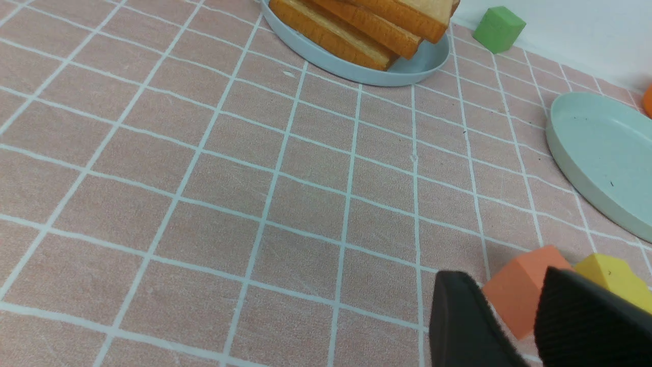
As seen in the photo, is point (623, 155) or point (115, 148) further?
point (623, 155)

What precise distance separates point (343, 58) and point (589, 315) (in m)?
0.338

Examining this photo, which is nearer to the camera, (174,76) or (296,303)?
(296,303)

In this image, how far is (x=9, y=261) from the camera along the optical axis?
0.202m

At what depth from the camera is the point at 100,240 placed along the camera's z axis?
0.223 meters

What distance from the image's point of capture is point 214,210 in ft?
0.851

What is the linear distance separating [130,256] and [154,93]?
0.132 metres

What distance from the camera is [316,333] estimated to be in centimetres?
22.9

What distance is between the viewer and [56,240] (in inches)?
8.48

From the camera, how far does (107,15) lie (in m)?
0.350

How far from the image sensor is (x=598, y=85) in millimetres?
562

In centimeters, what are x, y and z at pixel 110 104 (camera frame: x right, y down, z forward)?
(-13.6, -5.3, 28.8)

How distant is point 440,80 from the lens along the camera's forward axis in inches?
18.52

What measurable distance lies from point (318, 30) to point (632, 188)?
1.048 feet

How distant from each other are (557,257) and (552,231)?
102 mm

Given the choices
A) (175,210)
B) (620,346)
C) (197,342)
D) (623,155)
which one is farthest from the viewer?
(623,155)

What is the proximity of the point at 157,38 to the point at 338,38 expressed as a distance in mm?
144

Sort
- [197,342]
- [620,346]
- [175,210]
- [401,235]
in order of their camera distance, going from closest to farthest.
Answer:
[620,346]
[197,342]
[175,210]
[401,235]

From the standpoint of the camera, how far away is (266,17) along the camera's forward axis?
40.0 centimetres

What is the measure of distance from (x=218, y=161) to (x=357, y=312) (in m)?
0.125

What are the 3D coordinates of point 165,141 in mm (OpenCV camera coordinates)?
(-100, -29, 283)

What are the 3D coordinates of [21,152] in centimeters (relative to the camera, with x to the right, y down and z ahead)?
(-16.1, -1.9, 24.2)

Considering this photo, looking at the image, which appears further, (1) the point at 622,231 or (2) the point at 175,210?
(1) the point at 622,231
